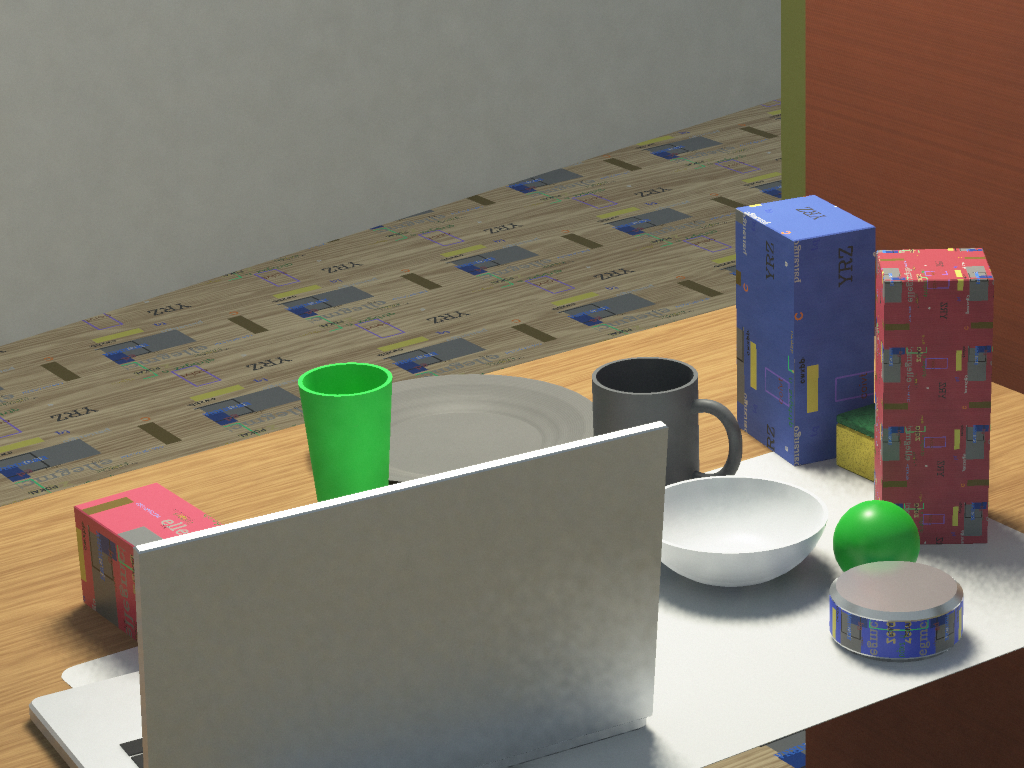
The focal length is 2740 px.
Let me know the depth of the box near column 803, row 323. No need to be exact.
2.0 m.
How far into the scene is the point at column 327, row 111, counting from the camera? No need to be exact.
5.3 m.
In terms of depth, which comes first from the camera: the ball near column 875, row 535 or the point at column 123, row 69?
The ball near column 875, row 535.
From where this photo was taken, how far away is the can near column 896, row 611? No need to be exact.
1.7 m.
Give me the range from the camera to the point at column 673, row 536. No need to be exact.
1.9 m.
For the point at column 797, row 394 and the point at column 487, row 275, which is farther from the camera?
The point at column 487, row 275.
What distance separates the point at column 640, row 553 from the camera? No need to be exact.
1.6 m.
